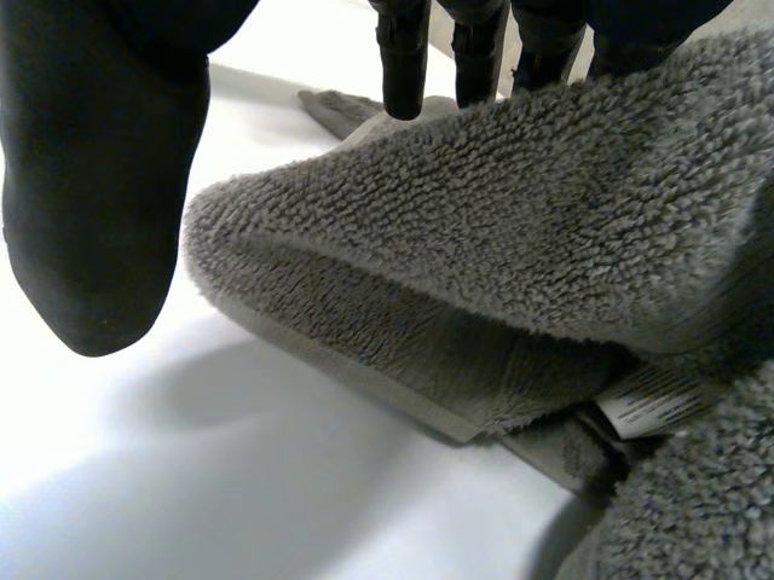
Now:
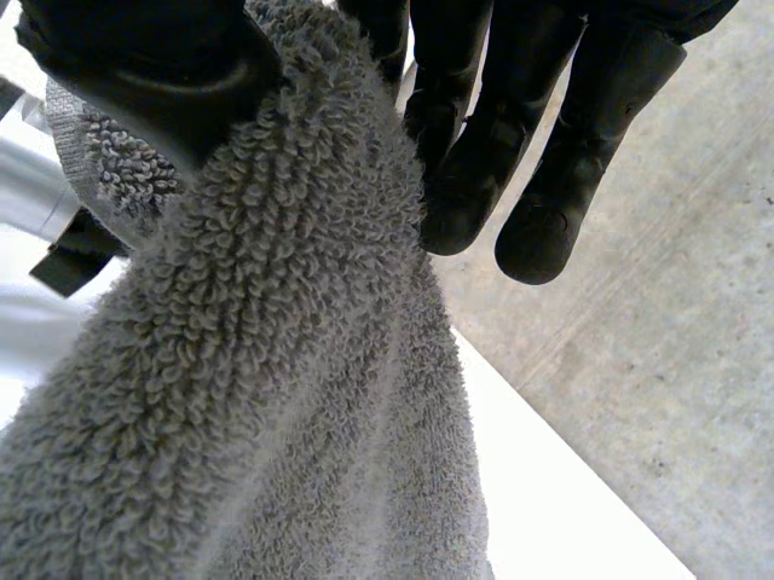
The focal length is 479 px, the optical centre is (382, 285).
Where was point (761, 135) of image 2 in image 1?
out of view
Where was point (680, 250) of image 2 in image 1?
out of view
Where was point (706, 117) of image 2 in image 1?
out of view
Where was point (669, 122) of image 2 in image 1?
out of view
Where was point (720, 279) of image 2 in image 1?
out of view
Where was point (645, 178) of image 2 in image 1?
out of view
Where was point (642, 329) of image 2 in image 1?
out of view
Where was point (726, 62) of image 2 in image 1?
out of view
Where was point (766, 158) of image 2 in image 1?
out of view
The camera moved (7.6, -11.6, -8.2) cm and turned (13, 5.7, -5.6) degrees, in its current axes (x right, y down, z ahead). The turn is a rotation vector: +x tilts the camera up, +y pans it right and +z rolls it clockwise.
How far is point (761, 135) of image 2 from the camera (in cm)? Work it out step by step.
Match in image 1: out of view, so can't triangulate
Estimated depth ≈ 60.7 cm
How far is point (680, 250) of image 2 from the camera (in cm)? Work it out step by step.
Match in image 1: out of view, so can't triangulate
Estimated depth ≈ 65.5 cm
